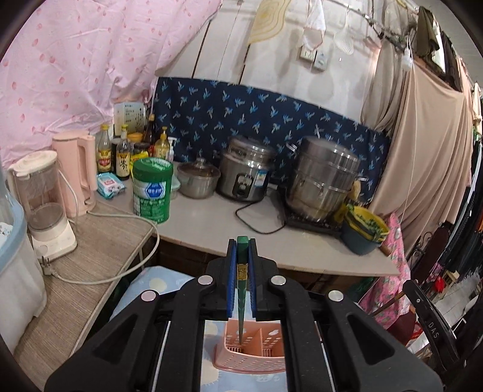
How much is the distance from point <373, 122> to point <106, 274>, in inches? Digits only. 55.9
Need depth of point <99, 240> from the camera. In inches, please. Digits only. 14.5
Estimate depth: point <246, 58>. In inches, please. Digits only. 34.0
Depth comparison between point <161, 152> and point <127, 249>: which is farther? point <161, 152>
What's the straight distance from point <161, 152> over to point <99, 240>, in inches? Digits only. 22.0
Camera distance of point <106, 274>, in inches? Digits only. 11.8
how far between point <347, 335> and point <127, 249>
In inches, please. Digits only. 18.9
